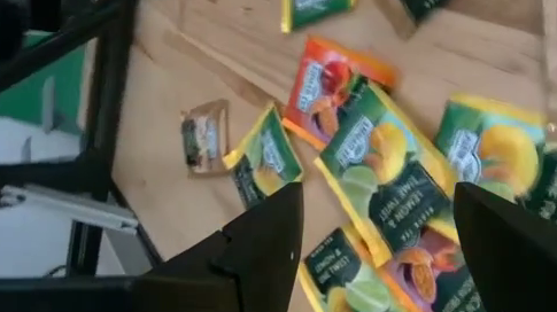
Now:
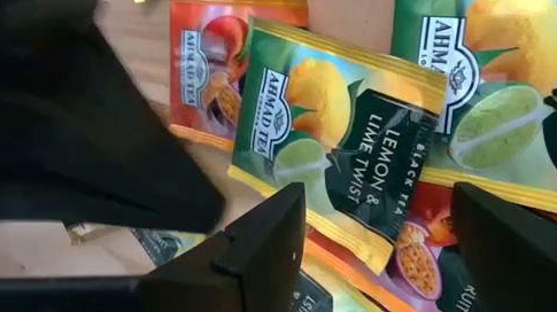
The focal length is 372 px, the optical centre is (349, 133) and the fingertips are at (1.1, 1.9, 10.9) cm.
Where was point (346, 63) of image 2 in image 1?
[411, 137]
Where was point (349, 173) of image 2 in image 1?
[385, 202]
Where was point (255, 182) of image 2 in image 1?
[328, 175]
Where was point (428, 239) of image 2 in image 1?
[433, 263]
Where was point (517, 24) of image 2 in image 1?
[509, 148]
